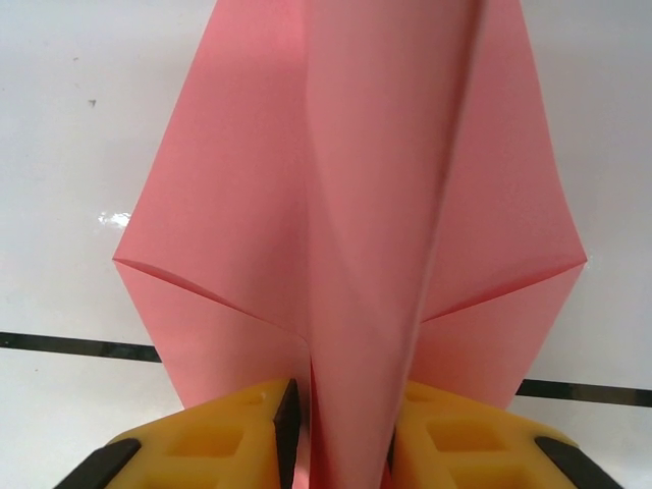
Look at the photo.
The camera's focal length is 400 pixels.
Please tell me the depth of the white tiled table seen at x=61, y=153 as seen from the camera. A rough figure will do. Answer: 9 cm
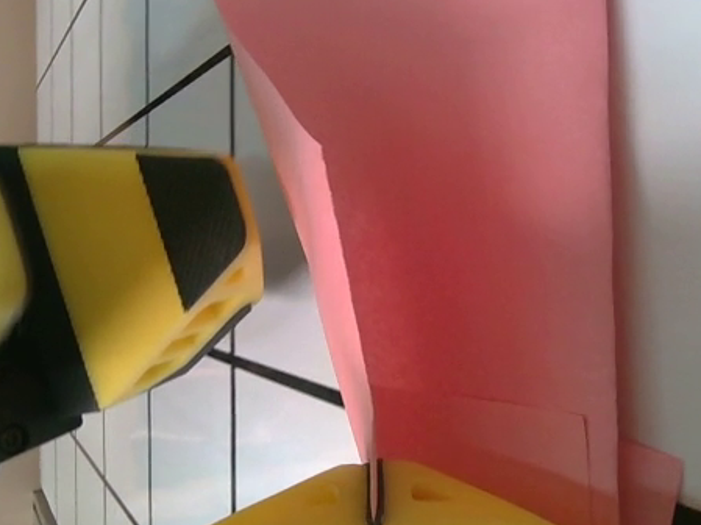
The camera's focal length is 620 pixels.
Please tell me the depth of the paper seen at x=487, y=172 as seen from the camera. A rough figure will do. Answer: 10 cm
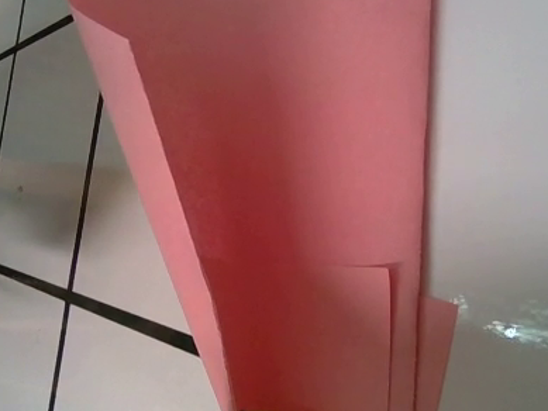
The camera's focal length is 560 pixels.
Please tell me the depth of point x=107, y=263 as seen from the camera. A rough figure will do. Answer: 16 cm
